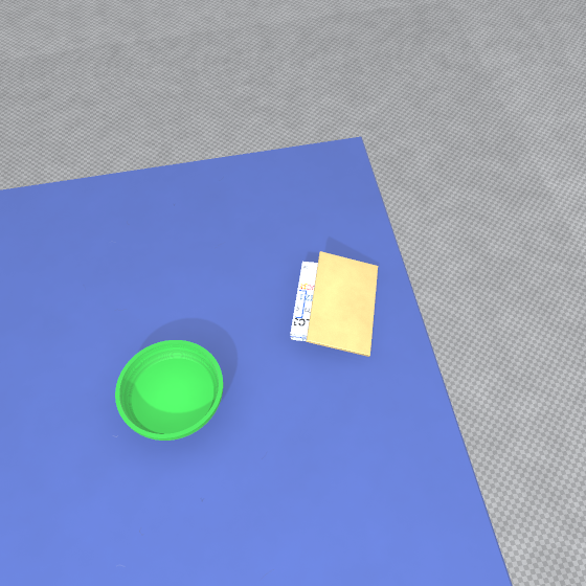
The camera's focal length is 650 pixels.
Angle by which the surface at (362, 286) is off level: 15°
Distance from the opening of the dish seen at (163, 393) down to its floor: 1.9 centimeters
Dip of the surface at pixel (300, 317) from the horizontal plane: 0°
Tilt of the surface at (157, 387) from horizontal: 0°
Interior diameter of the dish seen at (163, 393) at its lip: 10.1 centimeters
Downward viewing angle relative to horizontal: 56°
